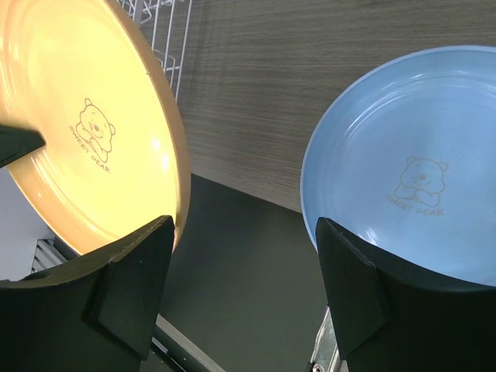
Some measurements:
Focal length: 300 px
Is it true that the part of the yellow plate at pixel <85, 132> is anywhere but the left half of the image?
No
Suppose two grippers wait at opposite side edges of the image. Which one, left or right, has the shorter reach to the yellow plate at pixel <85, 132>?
Left
